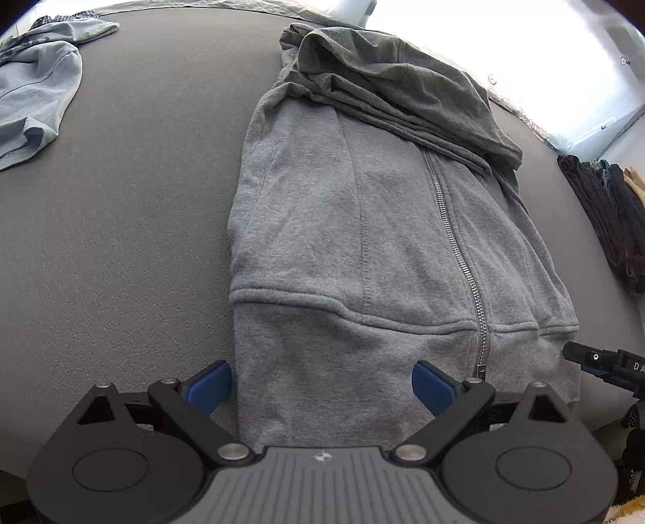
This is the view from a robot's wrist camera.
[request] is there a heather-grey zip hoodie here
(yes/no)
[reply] yes
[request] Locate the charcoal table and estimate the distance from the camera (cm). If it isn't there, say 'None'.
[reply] <121, 242>, 17.0 centimetres
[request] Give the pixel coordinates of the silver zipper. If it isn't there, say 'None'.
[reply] <452, 242>
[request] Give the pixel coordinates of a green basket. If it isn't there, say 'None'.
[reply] None
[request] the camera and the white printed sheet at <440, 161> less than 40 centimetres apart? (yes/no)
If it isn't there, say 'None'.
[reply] None
